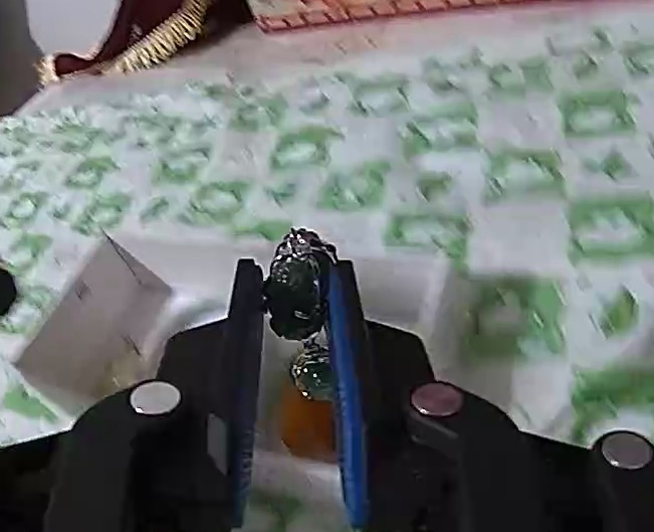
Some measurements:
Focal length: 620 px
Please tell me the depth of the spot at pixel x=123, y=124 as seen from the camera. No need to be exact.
~0.51 meters

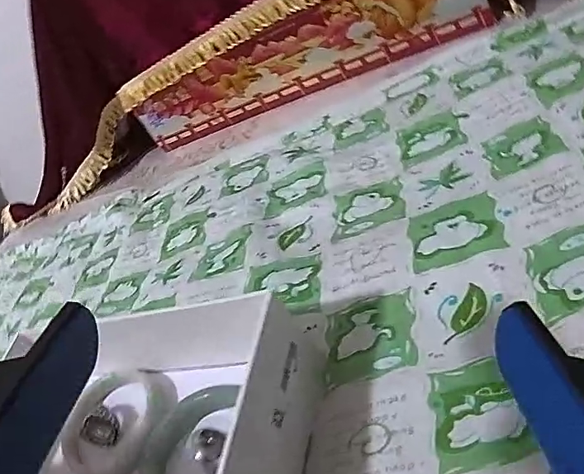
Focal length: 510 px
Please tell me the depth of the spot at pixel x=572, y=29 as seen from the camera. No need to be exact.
~0.30 meters

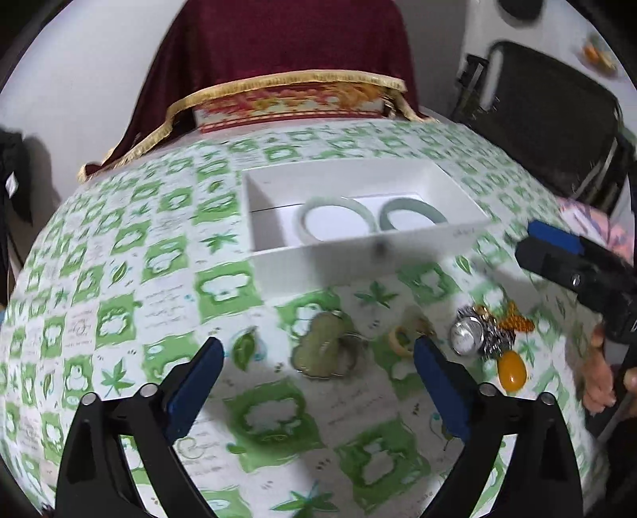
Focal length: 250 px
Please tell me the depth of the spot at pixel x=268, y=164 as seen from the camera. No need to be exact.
~0.28 meters

